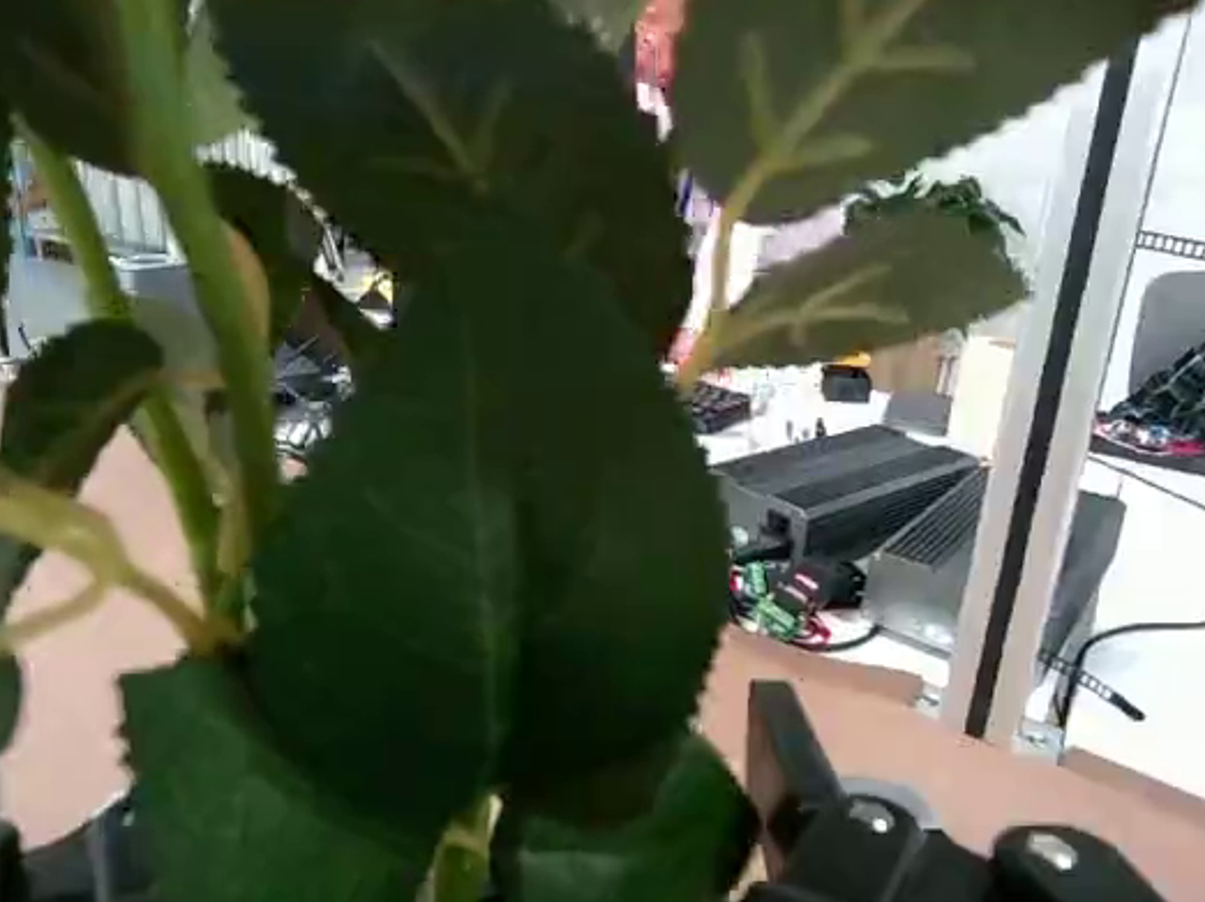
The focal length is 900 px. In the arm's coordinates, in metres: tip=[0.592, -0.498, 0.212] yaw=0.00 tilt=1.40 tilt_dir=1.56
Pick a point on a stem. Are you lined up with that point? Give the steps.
Stem: pixel (169, 169)
Going straight down, the gripper lands: below the picture
Gap right in the picture ≈ -0.032 m
Gap up in the picture ≈ -0.054 m, after correcting for the viewing angle (in raw pixels, the point is above the landing spot)
Picture right, in the arm's axes = (cos(yaw), sin(yaw)) = (cos(0.00), sin(0.00)) = (1.000, 0.000)
Picture up, in the arm's axes = (-sin(yaw), cos(yaw)) = (0.000, 1.000)
Move = gap right × picture right + gap up × picture up = -0.032 × (1.000, 0.000) + (-0.054) × (0.000, 1.000) = (-0.032, -0.054) m
Goal = tip + move = (0.592, -0.498) + (-0.032, -0.054) = (0.560, -0.552) m
Distance to move = √((-0.032)² + (-0.054)²) = 0.063 m
Lined up (within 0.02 m)? 0.063 ≥ 0.02, so no
